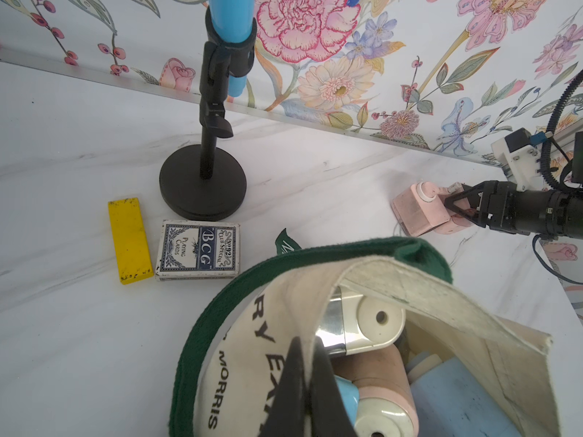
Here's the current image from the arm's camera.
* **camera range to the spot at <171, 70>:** 0.395 m
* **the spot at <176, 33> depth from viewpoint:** 0.352 m
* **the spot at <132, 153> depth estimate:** 0.340 m
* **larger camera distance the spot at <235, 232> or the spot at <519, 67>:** the spot at <519, 67>
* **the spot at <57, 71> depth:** 0.369 m
